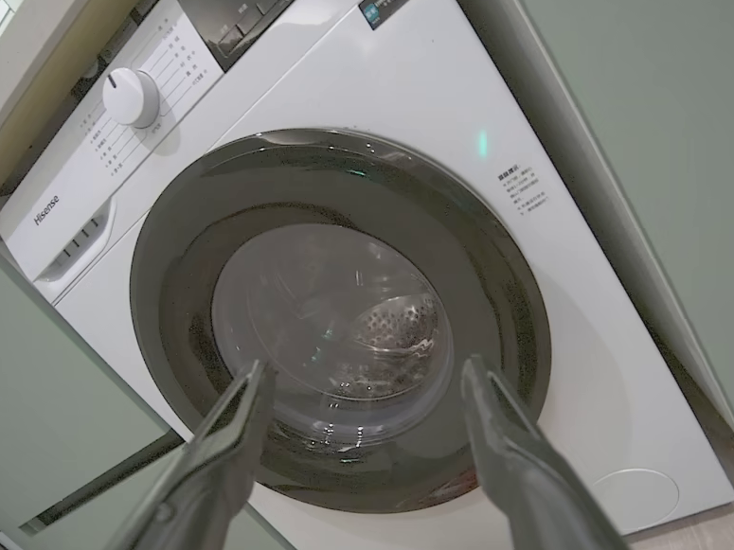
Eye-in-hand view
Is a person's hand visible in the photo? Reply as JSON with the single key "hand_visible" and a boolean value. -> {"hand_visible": false}
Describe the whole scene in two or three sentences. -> A white front-loading washing machine with a dark-rimmed round door fills most of the tilted view, set between pale green panels. A white dial and the brand name Hisense are on its upper front. Two grey gripper fingers reach in from the bottom of the photo.
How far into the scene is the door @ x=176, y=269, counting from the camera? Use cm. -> ~51.9 centimetres
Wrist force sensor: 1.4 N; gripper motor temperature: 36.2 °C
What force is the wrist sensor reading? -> 1.4 N
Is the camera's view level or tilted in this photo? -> Clearly tilted
